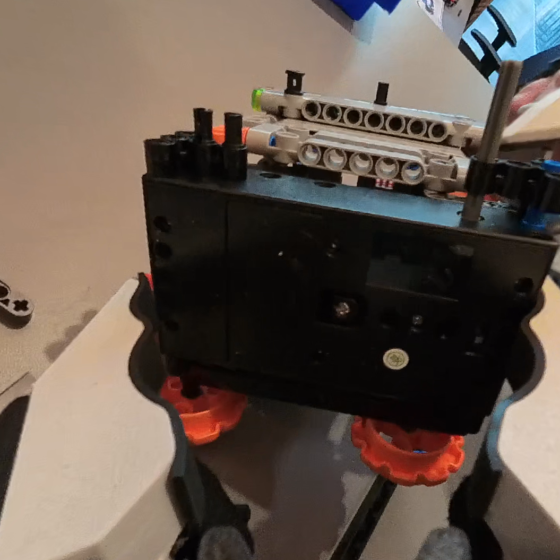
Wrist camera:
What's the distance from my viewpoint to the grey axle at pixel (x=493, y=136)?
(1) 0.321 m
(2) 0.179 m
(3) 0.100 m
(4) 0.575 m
3
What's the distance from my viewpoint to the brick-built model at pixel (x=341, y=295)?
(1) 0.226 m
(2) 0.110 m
2
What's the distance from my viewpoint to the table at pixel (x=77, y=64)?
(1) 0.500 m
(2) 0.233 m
2
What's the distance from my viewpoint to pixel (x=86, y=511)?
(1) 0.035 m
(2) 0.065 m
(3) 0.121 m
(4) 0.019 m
2
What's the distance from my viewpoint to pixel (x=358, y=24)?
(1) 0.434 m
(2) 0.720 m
1
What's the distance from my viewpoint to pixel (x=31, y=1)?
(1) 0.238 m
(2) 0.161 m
1
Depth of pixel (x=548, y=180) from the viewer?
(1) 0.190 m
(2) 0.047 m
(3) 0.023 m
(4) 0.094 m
4
